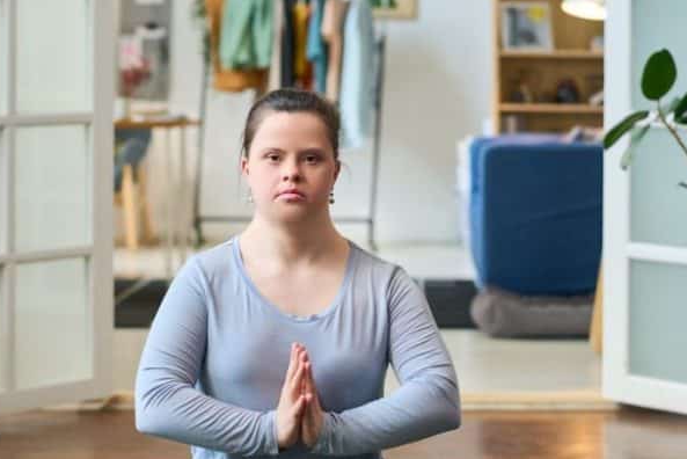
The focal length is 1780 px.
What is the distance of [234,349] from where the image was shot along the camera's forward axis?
121 inches

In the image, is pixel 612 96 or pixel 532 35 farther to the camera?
pixel 532 35

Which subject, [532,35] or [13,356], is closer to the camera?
[13,356]

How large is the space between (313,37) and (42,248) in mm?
4162

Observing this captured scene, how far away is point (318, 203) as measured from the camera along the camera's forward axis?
3089 millimetres

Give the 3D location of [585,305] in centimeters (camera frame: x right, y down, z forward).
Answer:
(94, 30, 692)

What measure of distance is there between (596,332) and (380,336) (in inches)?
133

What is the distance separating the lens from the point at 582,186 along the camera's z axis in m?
7.01

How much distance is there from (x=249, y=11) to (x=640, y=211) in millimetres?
3999

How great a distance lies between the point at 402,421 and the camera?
299 cm

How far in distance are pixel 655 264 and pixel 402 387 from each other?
2391 mm

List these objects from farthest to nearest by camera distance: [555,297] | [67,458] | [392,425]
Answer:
[555,297] > [67,458] > [392,425]

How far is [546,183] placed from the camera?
7.03 m

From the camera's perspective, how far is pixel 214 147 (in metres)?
10.5

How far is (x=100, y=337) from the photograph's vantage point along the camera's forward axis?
17.4ft

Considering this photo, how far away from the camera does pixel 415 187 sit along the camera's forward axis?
34.9ft

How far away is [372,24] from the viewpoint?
931 cm

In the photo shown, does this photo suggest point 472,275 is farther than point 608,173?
Yes

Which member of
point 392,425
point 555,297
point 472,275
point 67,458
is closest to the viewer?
point 392,425

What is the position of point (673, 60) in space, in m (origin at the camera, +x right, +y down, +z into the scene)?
(0.91, -0.47, 4.92)

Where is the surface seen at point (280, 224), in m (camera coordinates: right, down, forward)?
(-0.11, -0.01, 3.12)

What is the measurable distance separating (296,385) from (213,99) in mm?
7655

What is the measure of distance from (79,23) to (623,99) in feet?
5.33
